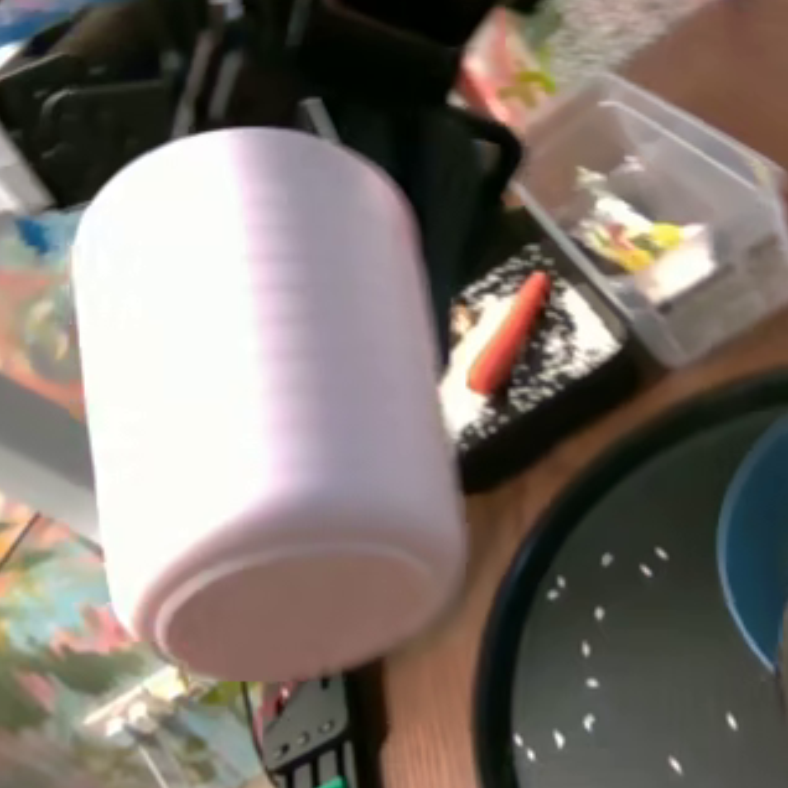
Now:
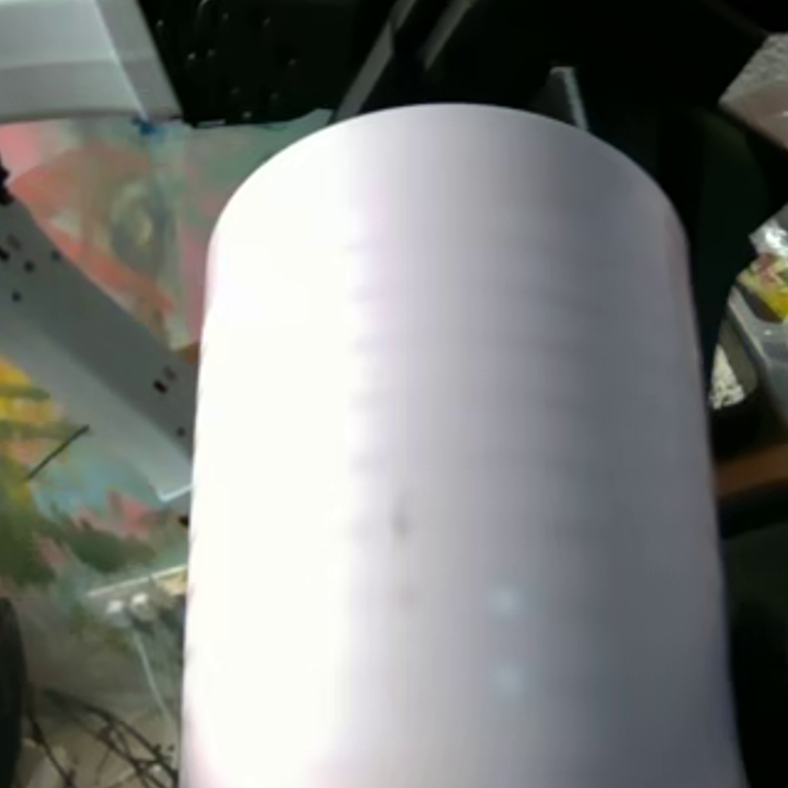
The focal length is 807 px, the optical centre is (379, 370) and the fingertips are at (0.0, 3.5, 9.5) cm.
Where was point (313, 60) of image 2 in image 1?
[146, 135]
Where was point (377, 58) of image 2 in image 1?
[181, 119]
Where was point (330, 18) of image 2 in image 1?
[152, 98]
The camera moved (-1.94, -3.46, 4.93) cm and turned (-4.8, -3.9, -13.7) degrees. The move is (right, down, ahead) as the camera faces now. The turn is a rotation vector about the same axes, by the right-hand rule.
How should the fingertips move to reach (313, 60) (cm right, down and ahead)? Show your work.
Match in image 1: (146, 135)
Lens distortion: small
Corrected for the turn = (146, 135) rotated by (4.8, 3.9, 13.7) degrees = (269, 21)
Shift in x = 269 − 313 = -44 px
Pixels from centre = 269 − 379 = -110 px
Depth = (focal length × move right − pixels from centre × move ahead) ÷ shift = (807 × (-1.94) − (-110) × 4.93) ÷ (-44) = (-1565.58 − (-542.3)) ÷ (-44) = -1023.28 ÷ (-44) = 23.3 cm
Right of the camera = (x − centre x) × depth ÷ focal length = (313 − 379) × 23.3 ÷ 807 = -1.9 cm
Down from the camera = (y − centre y) × depth ÷ focal length = (60 − 370) × 23.3 ÷ 807 = -9.0 cm
From the fingertips = (right, down, depth) − fingertips = (-1.9, -9.0, 23.3) − (0.0, 3.5, 9.5) = (-1.9, -12.5, 13.8) cm
Would the fingertips close on that exact spot? no
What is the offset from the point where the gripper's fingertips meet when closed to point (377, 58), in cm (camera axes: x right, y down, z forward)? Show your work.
Match in image 1: (181, 119)
Lens distortion: small
Corrected for the turn = (181, 119) rotated by (4.8, 3.9, 13.7) degrees = (307, 12)
Shift in x = 307 − 377 = -70 px
Pixels from centre = 307 − 379 = -72 px
Depth = (focal length × move right − pixels from centre × move ahead) ÷ shift = (807 × (-1.94) − (-72) × 4.93) ÷ (-70) = (-1565.58 − (-354.96)) ÷ (-70) = -1210.62 ÷ (-70) = 17.3 cm
Right of the camera = (x − centre x) × depth ÷ focal length = (377 − 379) × 17.3 ÷ 807 = 0.0 cm
Down from the camera = (y − centre y) × depth ÷ focal length = (58 − 370) × 17.3 ÷ 807 = -6.7 cm
From the fingertips = (right, down, depth) − fingertips = (0.0, -6.7, 17.3) − (0.0, 3.5, 9.5) = (0.0, -10.2, 7.8) cm
Would the fingertips close on that exact spot? no
